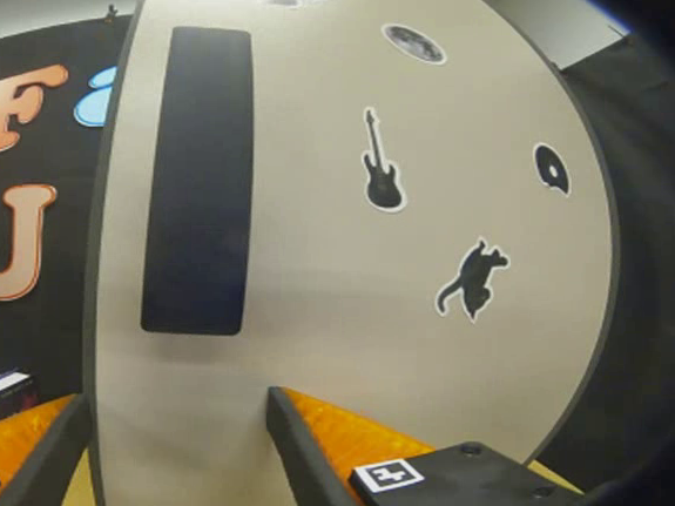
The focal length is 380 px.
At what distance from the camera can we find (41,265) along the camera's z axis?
0.619 metres

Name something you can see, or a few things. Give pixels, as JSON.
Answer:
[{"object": "guitar sticker", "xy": [382, 162]}, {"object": "cat sticker", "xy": [473, 280]}, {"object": "cabinet door", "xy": [360, 301]}]

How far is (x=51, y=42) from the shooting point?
28.35 inches

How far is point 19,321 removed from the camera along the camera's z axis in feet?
1.953

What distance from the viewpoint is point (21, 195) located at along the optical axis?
0.617 metres

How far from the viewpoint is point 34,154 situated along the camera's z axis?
0.642m

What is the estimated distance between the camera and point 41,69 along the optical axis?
0.690m

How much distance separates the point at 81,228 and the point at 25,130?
1.149 ft

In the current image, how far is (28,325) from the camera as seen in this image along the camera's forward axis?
23.67 inches

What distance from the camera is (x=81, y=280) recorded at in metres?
0.641

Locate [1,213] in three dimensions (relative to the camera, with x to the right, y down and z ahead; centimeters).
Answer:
(-71.4, -11.6, 60.0)

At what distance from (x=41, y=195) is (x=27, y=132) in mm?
214

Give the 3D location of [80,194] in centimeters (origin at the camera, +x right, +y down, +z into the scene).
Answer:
(-52.0, -15.1, 65.9)
